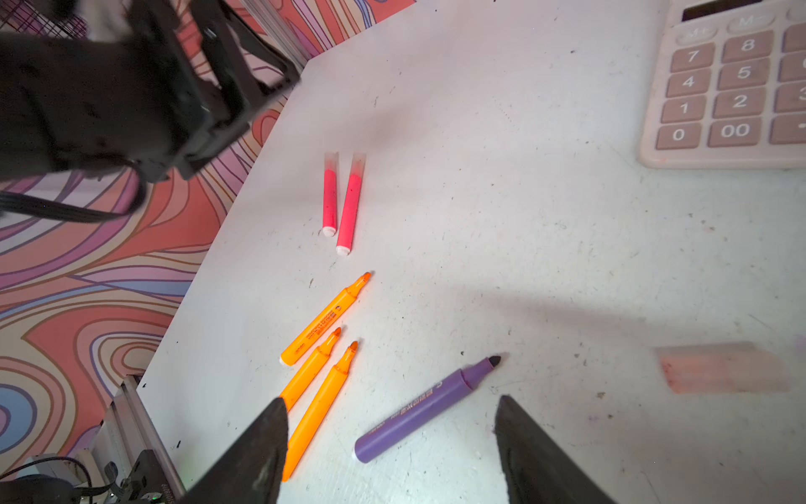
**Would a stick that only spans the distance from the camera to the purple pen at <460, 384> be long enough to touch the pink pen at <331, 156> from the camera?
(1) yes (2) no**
2

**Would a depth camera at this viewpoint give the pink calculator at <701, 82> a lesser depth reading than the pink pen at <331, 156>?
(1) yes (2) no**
1

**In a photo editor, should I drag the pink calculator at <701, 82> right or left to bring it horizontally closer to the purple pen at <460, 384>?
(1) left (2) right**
1

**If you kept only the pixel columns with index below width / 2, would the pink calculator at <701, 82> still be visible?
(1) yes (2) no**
2

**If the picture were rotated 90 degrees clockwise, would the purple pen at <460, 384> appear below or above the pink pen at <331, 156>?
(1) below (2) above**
1

